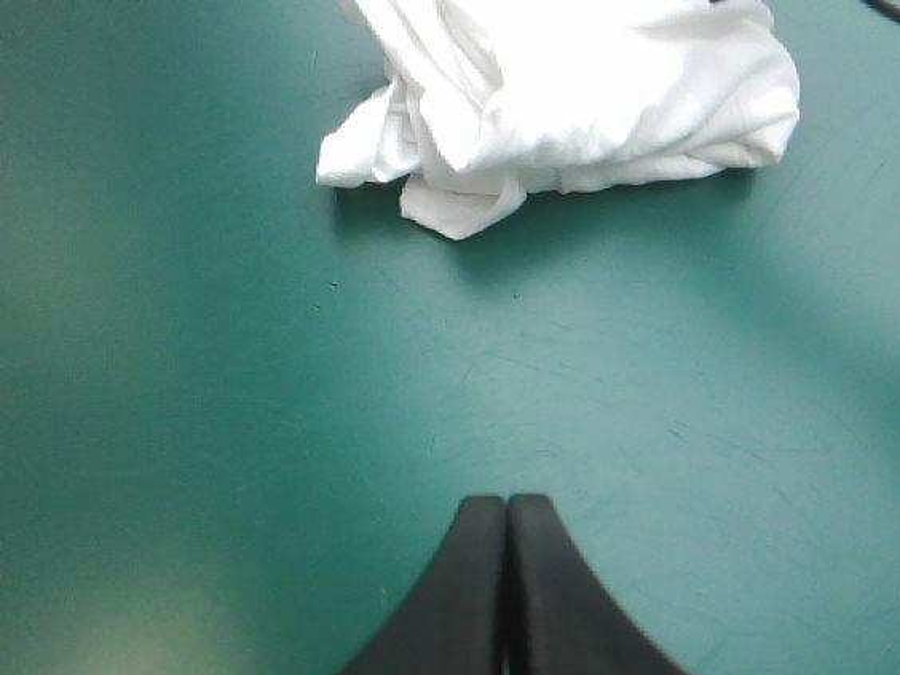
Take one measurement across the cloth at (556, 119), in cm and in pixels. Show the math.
True size ≈ 22.3 cm
Edge pixels: (347, 119), (797, 119)
Size in the image = 797 − 347 = 450 px
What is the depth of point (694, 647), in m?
0.34
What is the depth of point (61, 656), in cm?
33.3
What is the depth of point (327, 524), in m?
0.35
